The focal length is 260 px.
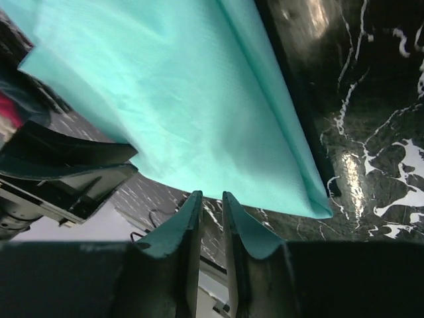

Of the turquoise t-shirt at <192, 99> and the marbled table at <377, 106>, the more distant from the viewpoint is the turquoise t-shirt.
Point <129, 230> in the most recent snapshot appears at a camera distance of 1.03 m.
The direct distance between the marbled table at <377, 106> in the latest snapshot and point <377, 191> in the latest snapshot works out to 0.05 m.
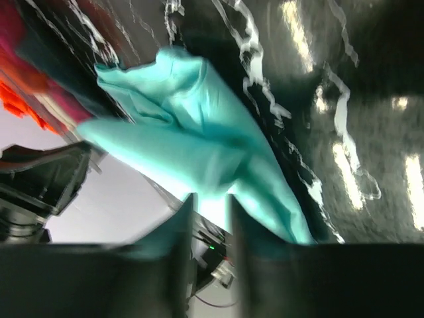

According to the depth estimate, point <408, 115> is 0.10 m from the camera.
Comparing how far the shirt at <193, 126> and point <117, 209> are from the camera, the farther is point <117, 209>.
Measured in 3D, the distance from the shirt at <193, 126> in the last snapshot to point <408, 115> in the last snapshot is 0.13 m.
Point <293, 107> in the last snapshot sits 0.14 m from the camera.
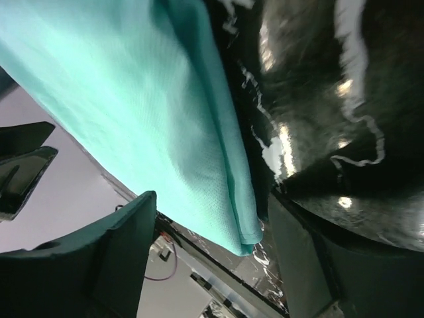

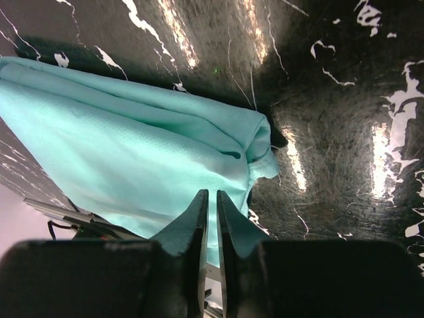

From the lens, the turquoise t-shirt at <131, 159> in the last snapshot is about 0.16 m away.
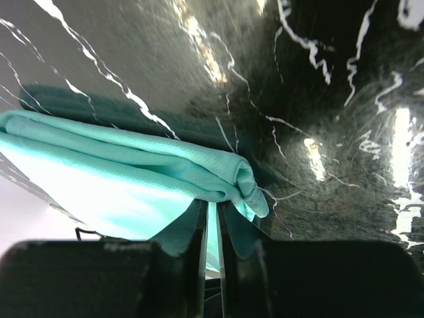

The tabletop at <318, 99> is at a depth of 0.08 m.
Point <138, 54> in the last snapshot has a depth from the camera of 0.09 m.
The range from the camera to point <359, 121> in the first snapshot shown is 0.11 m.
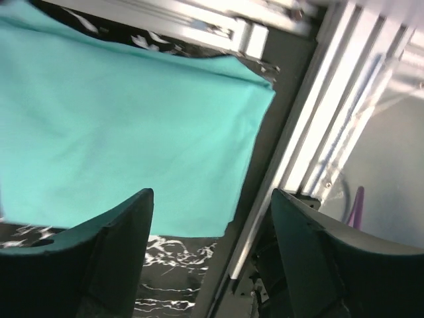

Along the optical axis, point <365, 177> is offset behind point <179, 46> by 0.12 m.
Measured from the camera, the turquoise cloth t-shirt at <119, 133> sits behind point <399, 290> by 0.20 m.
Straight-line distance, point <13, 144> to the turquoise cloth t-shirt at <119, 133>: 0.10 m.
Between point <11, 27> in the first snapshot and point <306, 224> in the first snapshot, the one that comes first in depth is point <306, 224> in the first snapshot.
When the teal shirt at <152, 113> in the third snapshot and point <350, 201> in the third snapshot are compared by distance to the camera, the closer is point <350, 201> in the third snapshot.
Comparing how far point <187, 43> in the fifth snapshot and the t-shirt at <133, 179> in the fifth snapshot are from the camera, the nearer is point <187, 43> in the fifth snapshot.
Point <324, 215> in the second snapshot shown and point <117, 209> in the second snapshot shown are 0.83 m apart.
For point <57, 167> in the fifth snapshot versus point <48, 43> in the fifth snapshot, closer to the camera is point <48, 43> in the fifth snapshot.
